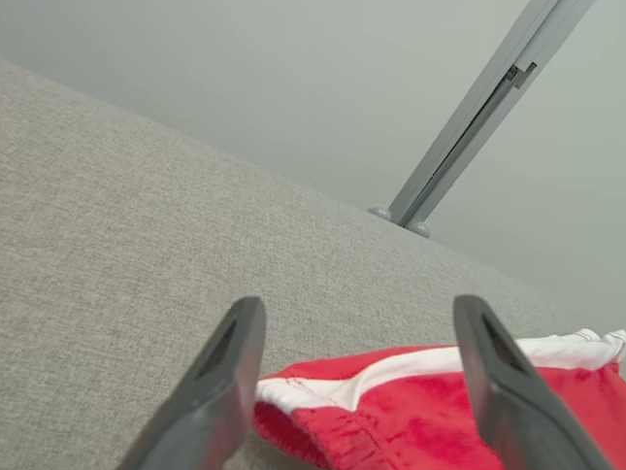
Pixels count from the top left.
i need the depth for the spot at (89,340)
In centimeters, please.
17.2cm

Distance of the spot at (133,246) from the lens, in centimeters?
21.6cm

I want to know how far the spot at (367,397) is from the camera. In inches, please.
6.1in

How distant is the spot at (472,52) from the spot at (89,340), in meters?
0.529m

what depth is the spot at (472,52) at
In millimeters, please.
555mm

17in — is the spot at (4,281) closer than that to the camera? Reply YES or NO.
YES

